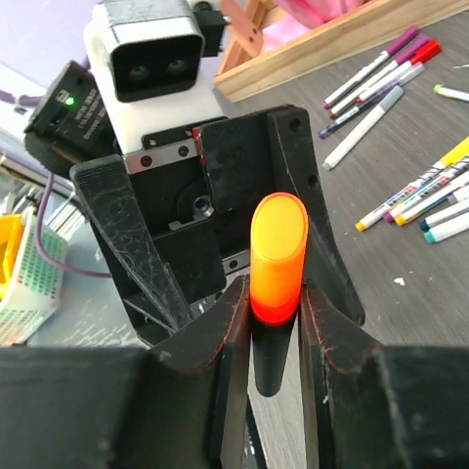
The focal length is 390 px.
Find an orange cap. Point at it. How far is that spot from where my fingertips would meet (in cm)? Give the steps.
Where the fingertips would meet: pixel (275, 285), depth ≈ 14.9 cm
Orange cap: pixel (280, 215), depth ≈ 10.8 cm
Ahead = object depth - fingertip depth = 10.8 - 14.9 = -4.1 cm
Right of the fingertips ≈ 0.2 cm
Down from the fingertips ≈ -2.4 cm
Distance = sqrt(ahead^2 + right^2 + down^2) = sqrt((-4.1)^2 + 0.2^2 + (-2.4)^2) = 4.8 cm
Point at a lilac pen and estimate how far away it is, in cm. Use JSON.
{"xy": [396, 46], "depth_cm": 46.2}
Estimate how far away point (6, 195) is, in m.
1.358
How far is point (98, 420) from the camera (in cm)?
3.1
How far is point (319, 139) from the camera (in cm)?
49.2
